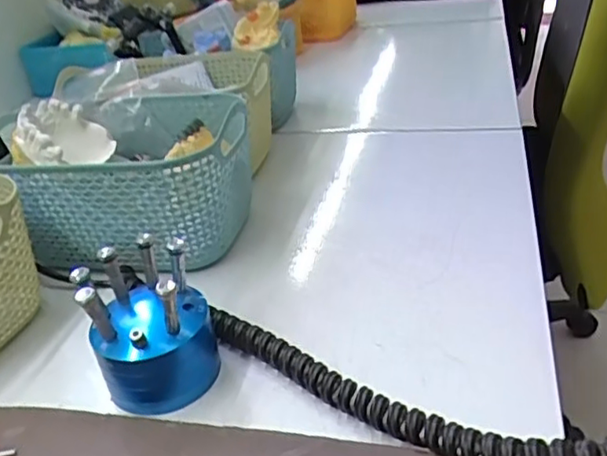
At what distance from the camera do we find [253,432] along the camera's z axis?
0.915 feet

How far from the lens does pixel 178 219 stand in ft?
1.23

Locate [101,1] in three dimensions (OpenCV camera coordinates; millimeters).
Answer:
(-193, -215, 592)

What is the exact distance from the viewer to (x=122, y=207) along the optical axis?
1.229 feet

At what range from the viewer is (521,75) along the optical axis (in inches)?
63.04

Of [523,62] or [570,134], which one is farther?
[523,62]

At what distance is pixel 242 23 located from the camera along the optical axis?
58.2 cm

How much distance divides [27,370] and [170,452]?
118 millimetres

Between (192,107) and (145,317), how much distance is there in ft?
0.61

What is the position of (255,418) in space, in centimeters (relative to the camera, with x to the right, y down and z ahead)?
(-2.2, 8.9, 29.1)

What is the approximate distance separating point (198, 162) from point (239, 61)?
0.683ft

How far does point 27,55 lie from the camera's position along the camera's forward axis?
742 millimetres

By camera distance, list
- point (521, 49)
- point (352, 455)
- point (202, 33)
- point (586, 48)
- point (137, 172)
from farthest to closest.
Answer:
point (521, 49) → point (586, 48) → point (202, 33) → point (137, 172) → point (352, 455)

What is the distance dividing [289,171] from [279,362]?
0.23 meters

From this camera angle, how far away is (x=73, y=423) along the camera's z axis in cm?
29.3

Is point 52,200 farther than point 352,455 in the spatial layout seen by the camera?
Yes

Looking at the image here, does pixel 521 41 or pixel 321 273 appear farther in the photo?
pixel 521 41

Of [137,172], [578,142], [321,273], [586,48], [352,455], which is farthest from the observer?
[578,142]

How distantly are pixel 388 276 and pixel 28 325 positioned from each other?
0.723 feet

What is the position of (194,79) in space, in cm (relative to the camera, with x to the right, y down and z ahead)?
(-9.3, -12.7, 53.3)

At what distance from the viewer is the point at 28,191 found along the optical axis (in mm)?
379

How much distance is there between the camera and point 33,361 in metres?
0.35

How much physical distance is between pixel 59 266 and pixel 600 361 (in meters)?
1.25
